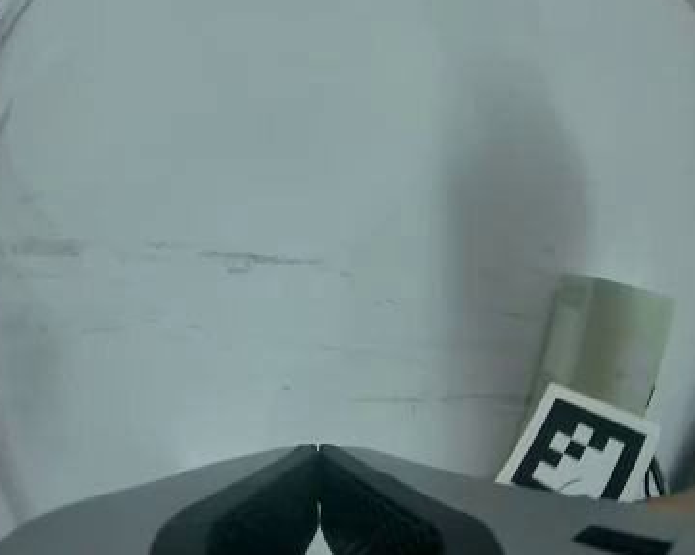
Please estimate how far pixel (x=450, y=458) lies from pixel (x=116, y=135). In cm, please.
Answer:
60.6 cm.
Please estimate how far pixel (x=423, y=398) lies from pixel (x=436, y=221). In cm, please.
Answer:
21.3 cm.
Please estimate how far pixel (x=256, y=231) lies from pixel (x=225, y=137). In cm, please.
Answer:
11.4 cm.
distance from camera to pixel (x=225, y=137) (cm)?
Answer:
29.1 cm.
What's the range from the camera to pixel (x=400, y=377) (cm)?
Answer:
33.4 cm.
